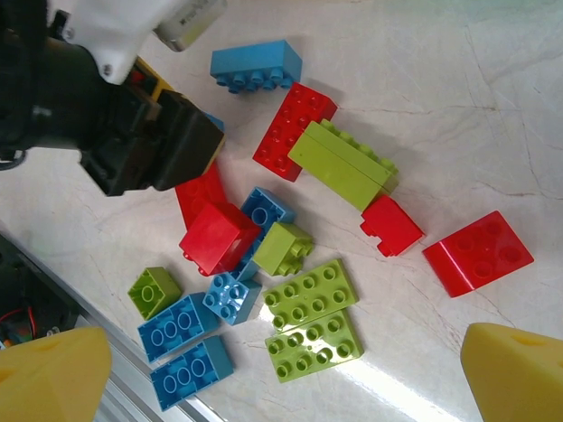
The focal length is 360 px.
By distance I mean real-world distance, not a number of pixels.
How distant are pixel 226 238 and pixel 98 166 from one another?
0.277 feet

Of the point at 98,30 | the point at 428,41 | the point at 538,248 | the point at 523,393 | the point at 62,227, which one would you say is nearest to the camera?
the point at 523,393

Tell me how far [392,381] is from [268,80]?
8.94 inches

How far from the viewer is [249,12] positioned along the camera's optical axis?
0.30 metres

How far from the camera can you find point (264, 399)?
262 millimetres

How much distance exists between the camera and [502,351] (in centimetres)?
7.7

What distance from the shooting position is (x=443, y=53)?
0.751ft

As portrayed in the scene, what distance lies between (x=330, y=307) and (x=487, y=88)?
0.17 m

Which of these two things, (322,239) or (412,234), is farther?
(322,239)

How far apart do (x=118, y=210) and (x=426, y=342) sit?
0.29 m

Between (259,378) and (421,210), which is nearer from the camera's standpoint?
(421,210)

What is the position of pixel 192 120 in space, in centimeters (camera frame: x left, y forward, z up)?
(5.2, 20.6, 5.3)

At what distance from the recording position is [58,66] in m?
0.16

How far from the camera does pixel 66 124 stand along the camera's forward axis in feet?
0.57

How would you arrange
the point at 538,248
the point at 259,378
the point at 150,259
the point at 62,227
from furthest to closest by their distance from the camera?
1. the point at 62,227
2. the point at 150,259
3. the point at 259,378
4. the point at 538,248

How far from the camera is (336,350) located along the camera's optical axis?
229 mm

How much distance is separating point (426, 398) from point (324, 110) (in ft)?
0.64

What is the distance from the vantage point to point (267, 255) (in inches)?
9.30

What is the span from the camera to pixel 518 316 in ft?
0.65

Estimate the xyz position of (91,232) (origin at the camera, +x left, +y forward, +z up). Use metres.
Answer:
(0.197, 0.365, -0.023)

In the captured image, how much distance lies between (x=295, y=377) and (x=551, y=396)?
19.9cm

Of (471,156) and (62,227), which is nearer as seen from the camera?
(471,156)

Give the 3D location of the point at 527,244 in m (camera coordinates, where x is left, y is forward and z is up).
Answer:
(-0.139, 0.200, -0.019)
